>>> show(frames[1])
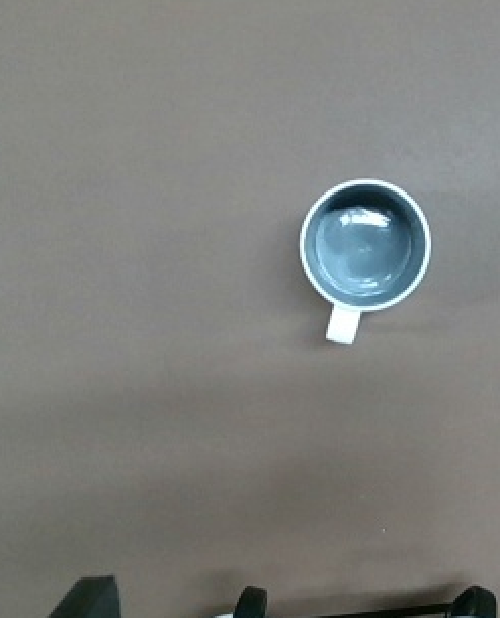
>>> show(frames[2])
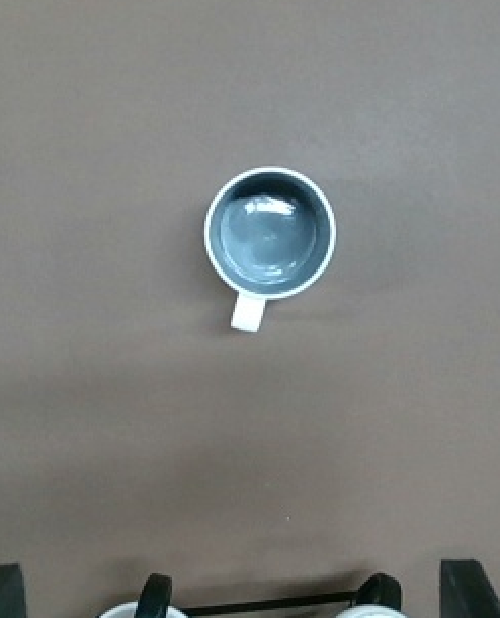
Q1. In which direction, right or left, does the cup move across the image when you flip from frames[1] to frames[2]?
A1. left

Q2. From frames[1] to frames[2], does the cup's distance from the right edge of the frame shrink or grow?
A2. grow

